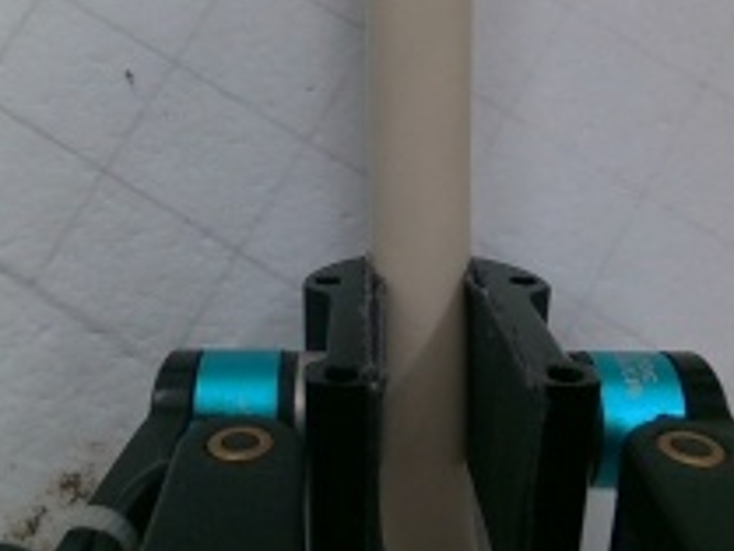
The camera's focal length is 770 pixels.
(1) how about the spot at (525, 191), is it farther than 200 millimetres from the camera
Answer yes or no.
Solution: No
(2) How far from the camera would you say the pale handle seen at (416, 131) is (mm)?
Solution: 90 millimetres
(3) How far does the camera sit from the spot at (370, 321) (mm)?
Solution: 83 millimetres
